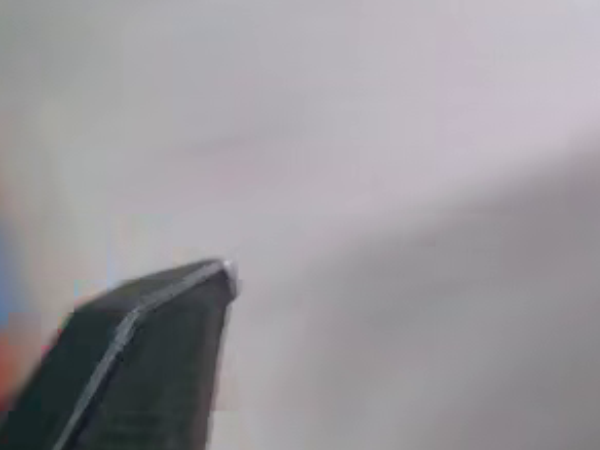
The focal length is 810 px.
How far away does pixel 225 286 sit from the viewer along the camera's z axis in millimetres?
101

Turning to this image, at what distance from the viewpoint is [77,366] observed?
7.0cm

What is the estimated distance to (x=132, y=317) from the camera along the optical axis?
76 millimetres

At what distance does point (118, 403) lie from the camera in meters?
0.070
